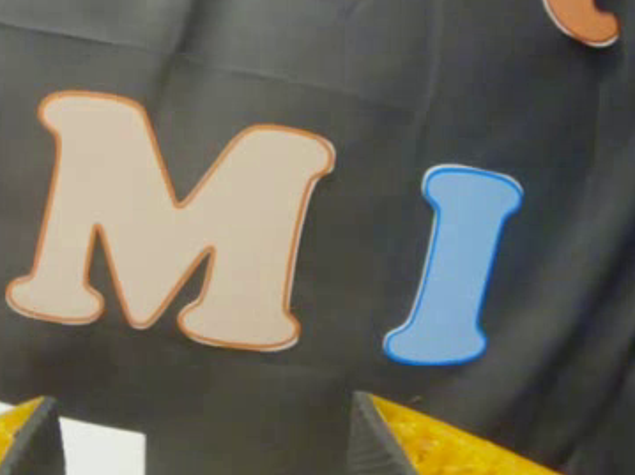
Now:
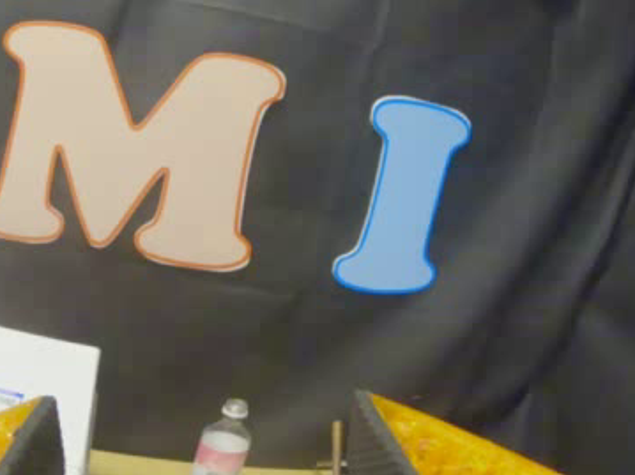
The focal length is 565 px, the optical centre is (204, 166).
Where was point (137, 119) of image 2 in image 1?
[180, 195]
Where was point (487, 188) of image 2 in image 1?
[538, 253]
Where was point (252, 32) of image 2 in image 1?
[297, 101]
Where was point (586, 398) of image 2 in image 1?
[634, 455]
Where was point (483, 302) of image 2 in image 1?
[534, 367]
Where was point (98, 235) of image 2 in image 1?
[139, 316]
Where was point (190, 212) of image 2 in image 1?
[236, 291]
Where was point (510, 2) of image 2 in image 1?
[555, 59]
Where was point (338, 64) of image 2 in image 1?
[388, 132]
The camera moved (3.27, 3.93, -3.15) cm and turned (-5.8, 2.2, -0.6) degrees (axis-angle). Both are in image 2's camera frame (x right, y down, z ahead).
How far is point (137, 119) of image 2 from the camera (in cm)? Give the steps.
Same point in image 1: (180, 195)
Lens distortion: too large to triangulate
Depth ≈ 76.2 cm
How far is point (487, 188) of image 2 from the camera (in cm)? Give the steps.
Same point in image 1: (538, 253)
Lens distortion: too large to triangulate
Depth ≈ 78.7 cm
